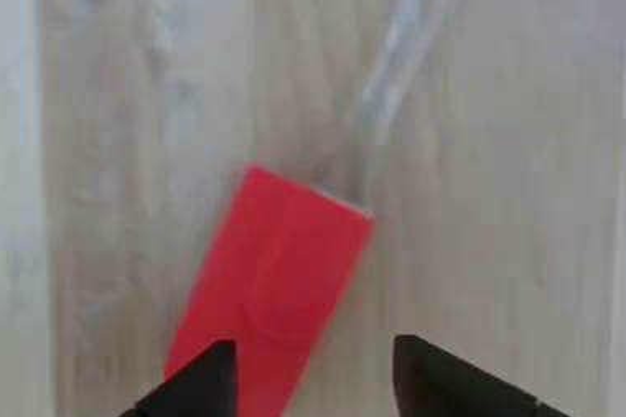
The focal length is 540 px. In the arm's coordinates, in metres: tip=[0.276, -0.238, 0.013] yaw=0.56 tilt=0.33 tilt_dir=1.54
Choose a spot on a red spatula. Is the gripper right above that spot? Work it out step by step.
Red spatula: pixel (269, 297)
Spot straight below the gripper: (297, 343)
Error right in the image ≈ -0.007 m
Error up in the image ≈ 0.010 m
Image right, in the arm's axes = (cos(yaw), sin(yaw)) = (cos(0.56), sin(0.56)) = (0.847, 0.531)
Image up, in the arm's axes = (-sin(yaw), cos(yaw)) = (-0.531, 0.847)
Move = error right × image right + error up × image up = -0.007 × (0.847, 0.531) + 0.010 × (-0.531, 0.847) = (-0.011, 0.005) m
New position = tip + move = (0.276, -0.238) + (-0.011, 0.005) = (0.265, -0.233) m
Length of the move = √((-0.011)² + 0.005²) = 0.012 m
Lined up (within 0.02 m)? 0.012 < 0.02, so yes
